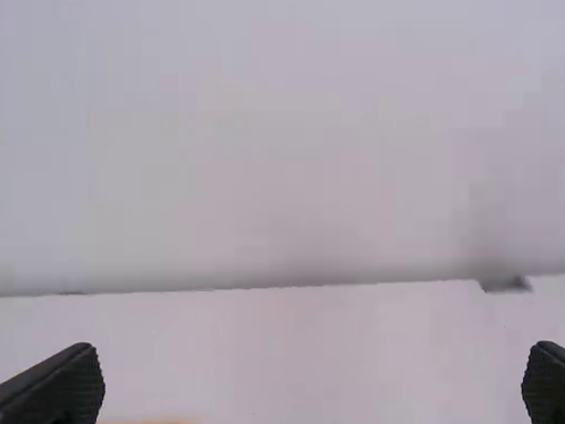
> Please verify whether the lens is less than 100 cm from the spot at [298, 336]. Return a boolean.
True
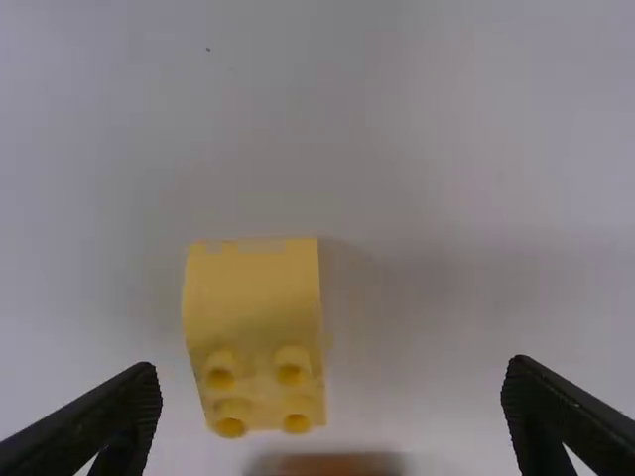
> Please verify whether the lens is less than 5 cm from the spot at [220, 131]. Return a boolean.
False
